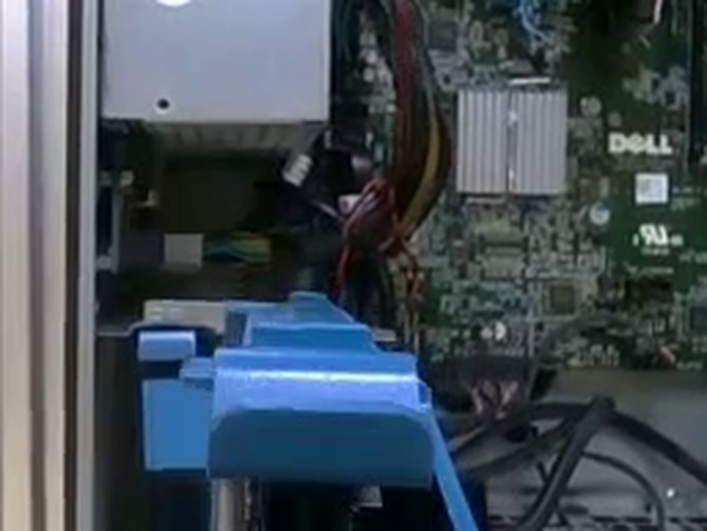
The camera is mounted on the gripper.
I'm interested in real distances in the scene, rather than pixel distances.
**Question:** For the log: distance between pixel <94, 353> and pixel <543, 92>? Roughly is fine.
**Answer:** Around 9 in, point to point.

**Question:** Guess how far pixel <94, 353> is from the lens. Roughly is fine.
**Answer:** About 11 in.

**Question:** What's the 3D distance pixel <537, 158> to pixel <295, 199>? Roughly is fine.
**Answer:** About 4 in apart.

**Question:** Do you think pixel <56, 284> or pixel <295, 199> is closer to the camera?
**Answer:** Pixel <295, 199> is nearer.

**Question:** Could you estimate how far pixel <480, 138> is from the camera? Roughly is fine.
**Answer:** Roughly 18 in from the viewpoint.

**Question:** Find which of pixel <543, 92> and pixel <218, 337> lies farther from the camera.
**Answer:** I think pixel <543, 92>.

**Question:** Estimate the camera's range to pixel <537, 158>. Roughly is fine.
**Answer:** Somewhere near 18 in.

